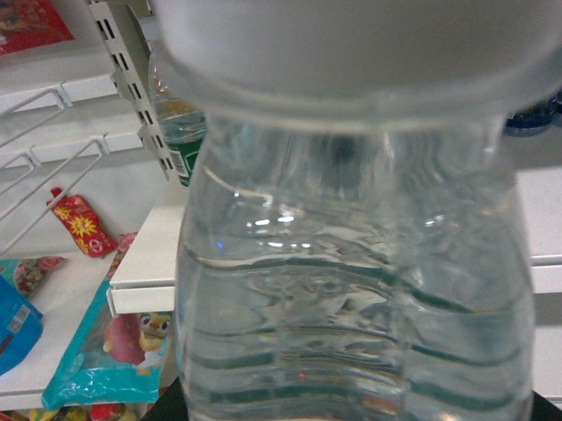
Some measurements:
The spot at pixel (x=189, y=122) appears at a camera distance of 352 mm.
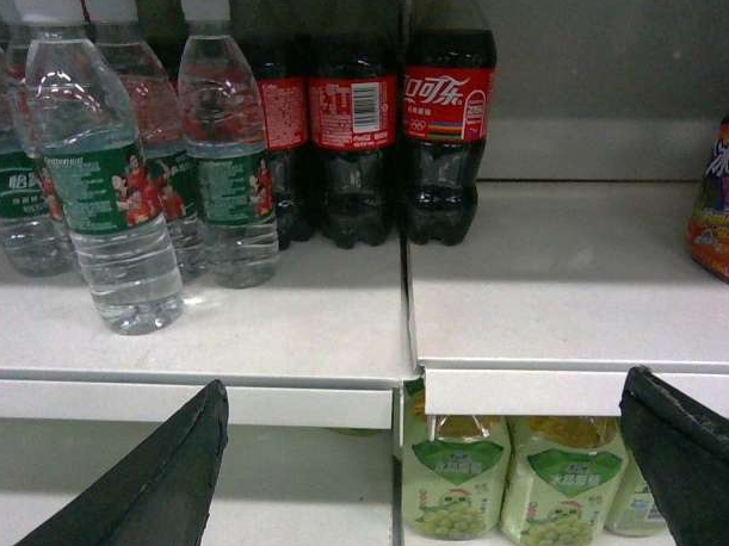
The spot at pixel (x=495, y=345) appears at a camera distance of 326 mm.
